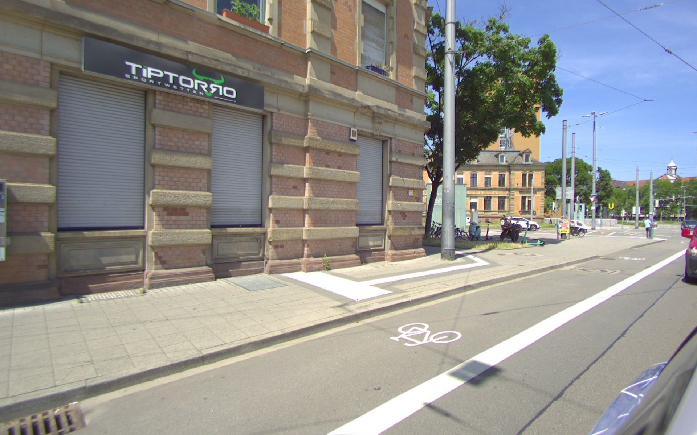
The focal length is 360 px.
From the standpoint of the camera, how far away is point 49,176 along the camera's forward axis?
5.31 m

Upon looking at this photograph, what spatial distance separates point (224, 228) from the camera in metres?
7.10

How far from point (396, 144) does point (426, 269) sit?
359 centimetres

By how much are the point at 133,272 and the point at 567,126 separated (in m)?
25.4

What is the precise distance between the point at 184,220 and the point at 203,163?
106 centimetres

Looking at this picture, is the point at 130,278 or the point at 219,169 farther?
the point at 219,169

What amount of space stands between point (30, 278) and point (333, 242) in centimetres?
555

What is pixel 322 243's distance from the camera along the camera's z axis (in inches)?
334

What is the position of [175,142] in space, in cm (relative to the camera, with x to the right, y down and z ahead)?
(-300, -122, 643)

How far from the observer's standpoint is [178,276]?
6.37m

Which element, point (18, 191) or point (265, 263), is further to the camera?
point (265, 263)

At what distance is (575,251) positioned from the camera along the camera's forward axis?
15.3 m

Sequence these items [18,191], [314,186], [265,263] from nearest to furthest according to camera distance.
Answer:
1. [18,191]
2. [265,263]
3. [314,186]

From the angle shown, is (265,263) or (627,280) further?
(627,280)

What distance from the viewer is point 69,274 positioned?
5.53 m

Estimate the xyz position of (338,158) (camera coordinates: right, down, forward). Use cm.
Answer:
(-13, -129, 879)

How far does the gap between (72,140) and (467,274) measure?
26.2 ft

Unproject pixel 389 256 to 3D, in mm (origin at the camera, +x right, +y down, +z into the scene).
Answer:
(1263, 1169, 10027)

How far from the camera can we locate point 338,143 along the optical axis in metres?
8.71

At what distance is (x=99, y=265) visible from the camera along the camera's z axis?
579cm

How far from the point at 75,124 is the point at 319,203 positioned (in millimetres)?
4649

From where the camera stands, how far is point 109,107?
235 inches

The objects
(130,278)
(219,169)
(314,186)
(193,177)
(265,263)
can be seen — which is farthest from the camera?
(314,186)
